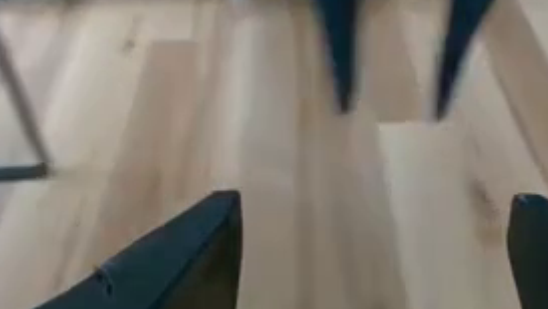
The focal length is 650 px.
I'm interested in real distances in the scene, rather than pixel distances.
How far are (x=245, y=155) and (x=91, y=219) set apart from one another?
0.097 meters

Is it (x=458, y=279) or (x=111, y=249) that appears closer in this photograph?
(x=458, y=279)

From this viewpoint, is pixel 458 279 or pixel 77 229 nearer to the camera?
pixel 458 279

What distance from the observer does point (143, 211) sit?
15.10 inches

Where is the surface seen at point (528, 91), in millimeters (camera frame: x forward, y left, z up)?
(427, -174, 43)

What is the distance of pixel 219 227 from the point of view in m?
0.091

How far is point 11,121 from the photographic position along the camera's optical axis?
45.6 cm

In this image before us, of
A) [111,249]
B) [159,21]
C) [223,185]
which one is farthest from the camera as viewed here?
[159,21]

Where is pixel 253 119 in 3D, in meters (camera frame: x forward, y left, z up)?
(0.434, 0.012, 0.024)

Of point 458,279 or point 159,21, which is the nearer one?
point 458,279

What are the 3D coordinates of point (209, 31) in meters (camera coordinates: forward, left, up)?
(0.519, 0.050, 0.099)

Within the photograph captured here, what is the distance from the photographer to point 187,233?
8.9cm

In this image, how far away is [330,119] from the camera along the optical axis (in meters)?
0.426

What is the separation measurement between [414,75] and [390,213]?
5.16 inches

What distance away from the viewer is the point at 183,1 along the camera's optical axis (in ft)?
1.832

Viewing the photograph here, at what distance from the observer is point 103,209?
1.268 feet

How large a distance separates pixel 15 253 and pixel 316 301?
16.8 centimetres

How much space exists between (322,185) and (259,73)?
123mm

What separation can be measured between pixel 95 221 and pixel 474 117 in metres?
0.241

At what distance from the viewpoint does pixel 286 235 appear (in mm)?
359

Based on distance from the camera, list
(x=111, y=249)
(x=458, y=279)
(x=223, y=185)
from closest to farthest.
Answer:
(x=458, y=279), (x=111, y=249), (x=223, y=185)

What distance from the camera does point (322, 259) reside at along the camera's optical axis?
34.5cm

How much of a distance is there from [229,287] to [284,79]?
0.373m
